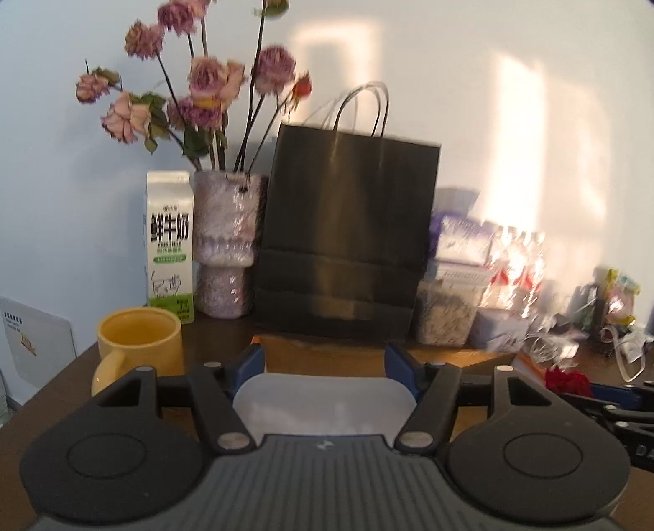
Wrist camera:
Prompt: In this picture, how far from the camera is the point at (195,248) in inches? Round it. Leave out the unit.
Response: 18

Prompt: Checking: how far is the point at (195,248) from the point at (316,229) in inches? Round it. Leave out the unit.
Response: 8

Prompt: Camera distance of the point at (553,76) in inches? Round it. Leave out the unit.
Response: 20

